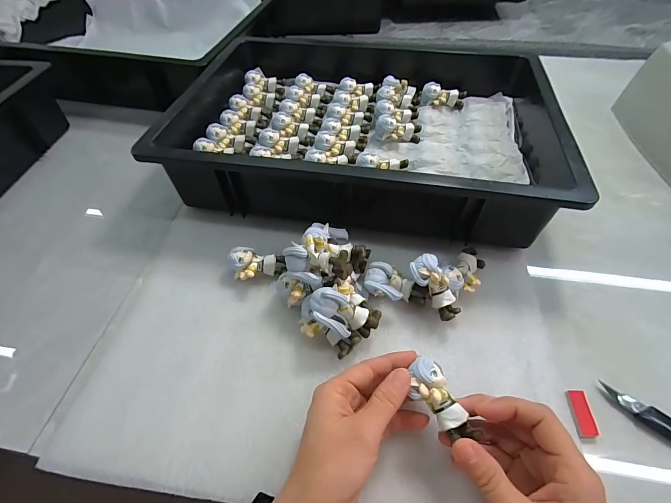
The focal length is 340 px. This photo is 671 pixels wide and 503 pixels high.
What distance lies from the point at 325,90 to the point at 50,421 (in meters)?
0.51

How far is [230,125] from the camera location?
1.461 feet

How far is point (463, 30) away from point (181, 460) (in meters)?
0.91

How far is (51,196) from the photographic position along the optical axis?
0.44 metres

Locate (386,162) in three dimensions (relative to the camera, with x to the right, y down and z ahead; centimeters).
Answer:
(6.0, -10.5, 39.2)

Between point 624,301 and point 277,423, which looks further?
point 624,301

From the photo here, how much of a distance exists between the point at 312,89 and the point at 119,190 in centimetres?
31.0

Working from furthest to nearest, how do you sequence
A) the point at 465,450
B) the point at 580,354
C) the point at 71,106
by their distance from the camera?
the point at 71,106 → the point at 580,354 → the point at 465,450

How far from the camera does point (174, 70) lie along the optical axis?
520mm

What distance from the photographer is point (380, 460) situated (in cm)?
25.1

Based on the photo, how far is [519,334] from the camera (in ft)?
1.03

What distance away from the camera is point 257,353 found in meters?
0.31

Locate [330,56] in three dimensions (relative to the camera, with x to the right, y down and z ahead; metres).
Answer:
(-0.008, -0.327, 0.563)

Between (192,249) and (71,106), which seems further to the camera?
(71,106)

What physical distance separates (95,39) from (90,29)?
24 millimetres

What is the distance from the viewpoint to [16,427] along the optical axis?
0.28 m

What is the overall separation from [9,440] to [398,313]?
34.4 cm

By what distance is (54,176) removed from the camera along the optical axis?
0.47 metres

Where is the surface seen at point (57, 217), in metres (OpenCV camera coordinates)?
(-0.347, -0.043, 0.420)

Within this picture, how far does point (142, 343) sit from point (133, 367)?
0.075 ft

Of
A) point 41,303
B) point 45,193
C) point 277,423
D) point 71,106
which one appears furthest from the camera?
point 71,106

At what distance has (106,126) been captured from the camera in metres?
0.54

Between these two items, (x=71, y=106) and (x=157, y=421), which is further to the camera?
(x=71, y=106)
